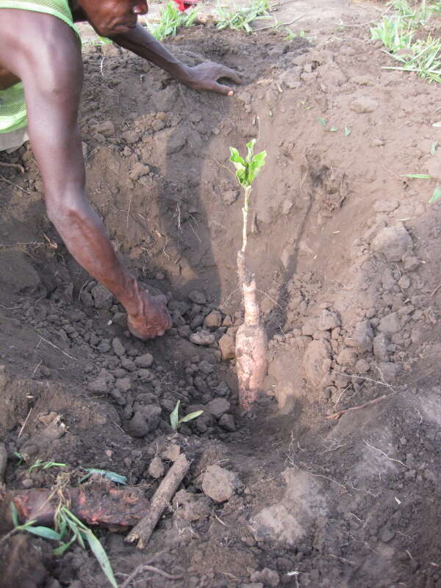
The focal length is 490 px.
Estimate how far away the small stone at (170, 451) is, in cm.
214.5
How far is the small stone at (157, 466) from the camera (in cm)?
206.1
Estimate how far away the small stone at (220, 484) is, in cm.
200.4
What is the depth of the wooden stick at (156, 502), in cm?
195.3
